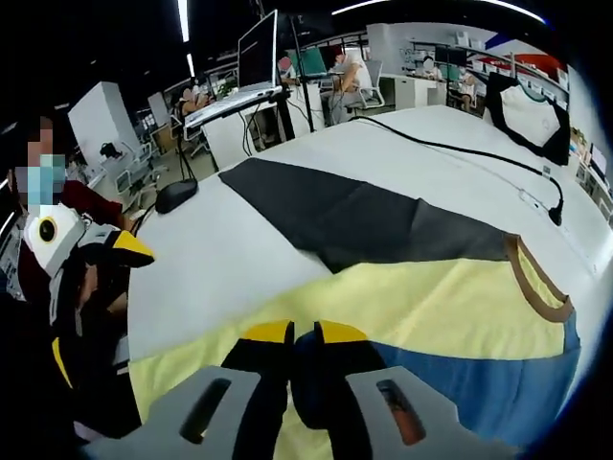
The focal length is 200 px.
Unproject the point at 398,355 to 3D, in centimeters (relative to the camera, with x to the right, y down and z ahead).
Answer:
(6.5, 8.6, 10.8)

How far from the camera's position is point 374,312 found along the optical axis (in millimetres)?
137

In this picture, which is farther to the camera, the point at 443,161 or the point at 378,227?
the point at 443,161

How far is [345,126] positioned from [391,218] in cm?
35.0

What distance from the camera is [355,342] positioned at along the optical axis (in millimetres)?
75

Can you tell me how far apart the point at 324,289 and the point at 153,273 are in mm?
222

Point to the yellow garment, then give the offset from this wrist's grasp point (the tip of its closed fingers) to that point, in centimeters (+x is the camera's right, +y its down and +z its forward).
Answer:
(412, 307), offset (7.2, 0.5, 0.4)

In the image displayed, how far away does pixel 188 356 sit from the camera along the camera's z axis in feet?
0.419

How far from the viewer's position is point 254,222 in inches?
9.45

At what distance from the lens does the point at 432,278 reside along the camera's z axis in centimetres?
14.3

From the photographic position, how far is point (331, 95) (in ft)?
5.682

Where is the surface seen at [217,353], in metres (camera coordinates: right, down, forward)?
(-0.069, 0.100, 0.130)

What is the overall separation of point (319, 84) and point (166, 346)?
222.3cm

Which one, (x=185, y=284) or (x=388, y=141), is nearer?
(x=185, y=284)

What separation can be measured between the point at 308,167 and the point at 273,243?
0.161m

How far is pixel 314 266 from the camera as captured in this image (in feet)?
0.595

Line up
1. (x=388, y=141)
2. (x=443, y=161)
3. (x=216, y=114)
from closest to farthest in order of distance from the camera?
(x=443, y=161)
(x=388, y=141)
(x=216, y=114)

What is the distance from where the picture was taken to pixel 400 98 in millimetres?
2458
